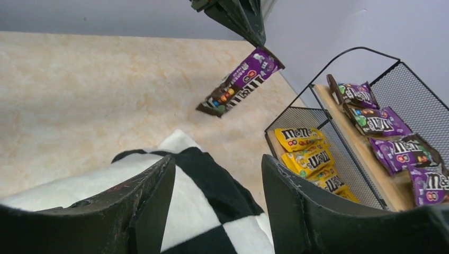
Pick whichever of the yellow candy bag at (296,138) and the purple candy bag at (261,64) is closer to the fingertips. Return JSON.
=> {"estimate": "purple candy bag"}
